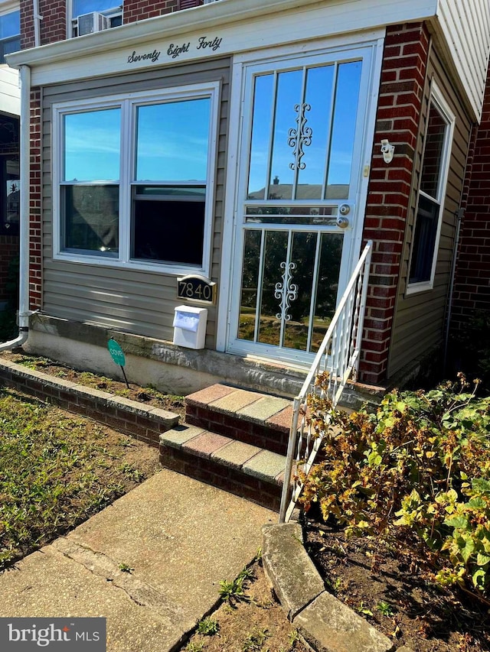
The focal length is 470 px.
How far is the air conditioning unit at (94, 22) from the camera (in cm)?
505.1
